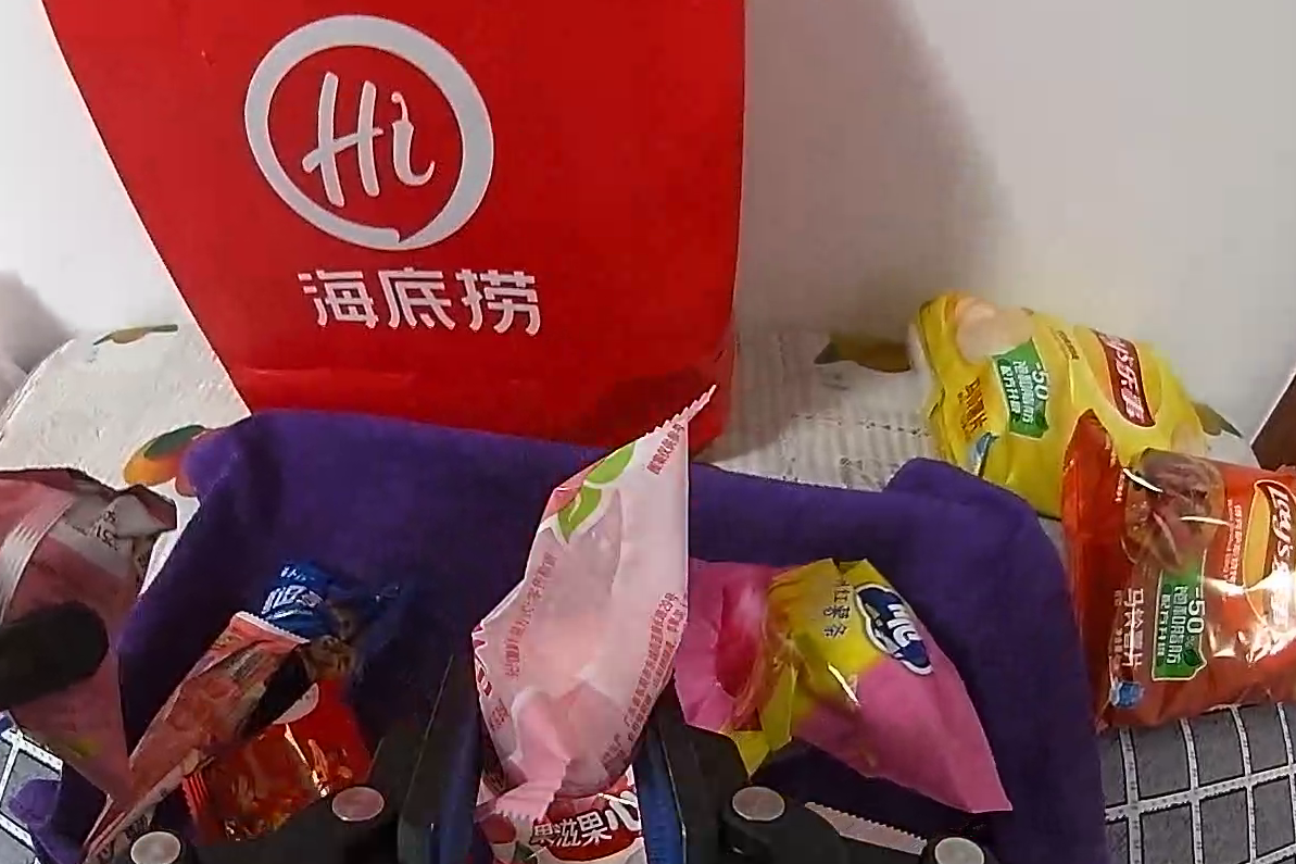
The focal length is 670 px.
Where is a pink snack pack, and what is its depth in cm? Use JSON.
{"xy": [577, 648], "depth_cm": 9.6}
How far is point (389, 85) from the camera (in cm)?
15.7
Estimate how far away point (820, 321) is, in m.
0.331
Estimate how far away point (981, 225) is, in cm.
26.6
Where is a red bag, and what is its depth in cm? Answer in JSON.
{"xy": [402, 49], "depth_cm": 14.7}
